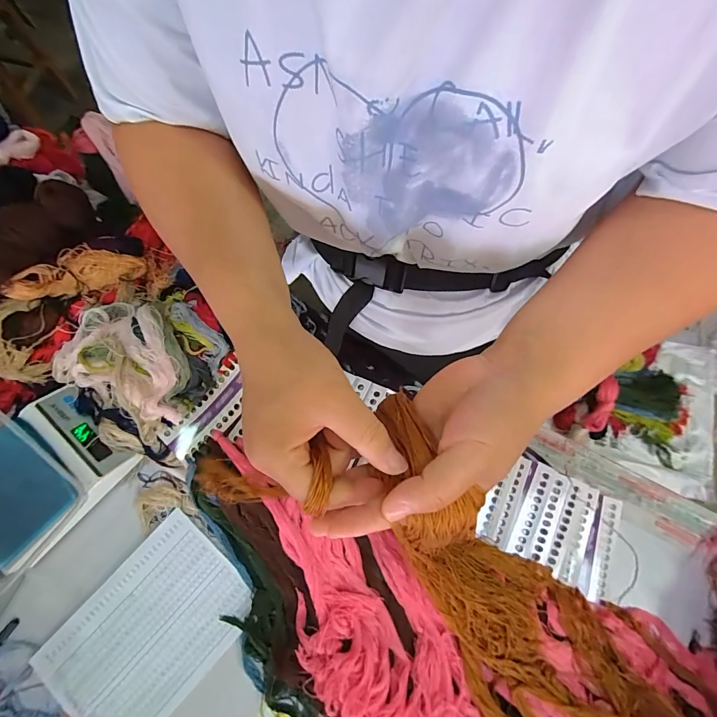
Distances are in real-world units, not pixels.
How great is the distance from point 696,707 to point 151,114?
94.4 cm

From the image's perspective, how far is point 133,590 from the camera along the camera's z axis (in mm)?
580

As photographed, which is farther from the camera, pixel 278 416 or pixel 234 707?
pixel 234 707

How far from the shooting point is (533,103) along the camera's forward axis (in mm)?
173

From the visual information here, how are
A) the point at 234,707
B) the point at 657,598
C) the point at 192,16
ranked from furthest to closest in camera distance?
the point at 657,598 > the point at 234,707 > the point at 192,16

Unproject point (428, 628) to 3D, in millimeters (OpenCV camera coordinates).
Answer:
(101, 396, 555)

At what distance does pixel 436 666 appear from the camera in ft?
1.761

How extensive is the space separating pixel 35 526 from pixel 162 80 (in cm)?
61.5

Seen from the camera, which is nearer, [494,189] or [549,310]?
[494,189]

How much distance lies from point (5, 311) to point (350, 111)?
0.697 m

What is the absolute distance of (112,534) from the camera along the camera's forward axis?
612 millimetres

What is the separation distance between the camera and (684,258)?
24.4 centimetres

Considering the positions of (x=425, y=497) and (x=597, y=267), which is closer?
(x=425, y=497)

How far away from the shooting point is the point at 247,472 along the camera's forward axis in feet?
1.851

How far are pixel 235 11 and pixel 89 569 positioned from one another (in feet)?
2.428

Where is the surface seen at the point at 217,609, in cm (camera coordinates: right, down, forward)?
(-22.0, 39.0, 58.0)

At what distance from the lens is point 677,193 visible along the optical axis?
0.246 meters

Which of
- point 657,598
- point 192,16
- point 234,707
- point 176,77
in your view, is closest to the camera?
point 192,16

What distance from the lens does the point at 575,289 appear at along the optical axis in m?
0.250

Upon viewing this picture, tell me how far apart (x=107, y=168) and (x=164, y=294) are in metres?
0.923

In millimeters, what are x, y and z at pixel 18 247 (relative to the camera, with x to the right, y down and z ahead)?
(-544, -176, 605)

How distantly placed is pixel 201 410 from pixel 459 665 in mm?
541

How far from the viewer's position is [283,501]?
1.811 ft
